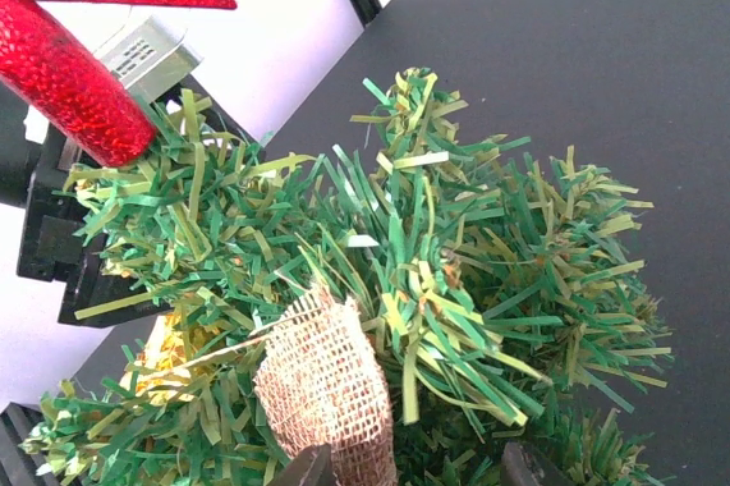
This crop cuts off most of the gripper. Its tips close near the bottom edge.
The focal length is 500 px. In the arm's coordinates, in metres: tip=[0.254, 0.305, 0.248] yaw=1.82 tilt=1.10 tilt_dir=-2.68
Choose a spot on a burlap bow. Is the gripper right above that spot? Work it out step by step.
Burlap bow: pixel (330, 397)
Where the gripper would land: (418, 469)
Offset right in the image ≈ -0.011 m
Offset up in the image ≈ 0.010 m
Image right, in the arm's axes = (cos(yaw), sin(yaw)) = (cos(1.82), sin(1.82)) = (-0.247, 0.969)
Image up, in the arm's axes = (-sin(yaw), cos(yaw)) = (-0.969, -0.247)
Move = offset right × image right + offset up × image up = -0.011 × (-0.247, 0.969) + 0.010 × (-0.969, -0.247) = (-0.007, -0.013) m
New position = tip + move = (0.254, 0.305) + (-0.007, -0.013) = (0.247, 0.292) m
Distance to move = √((-0.007)² + (-0.013)²) = 0.015 m
Lined up (within 0.02 m)? 0.015 < 0.02, so yes
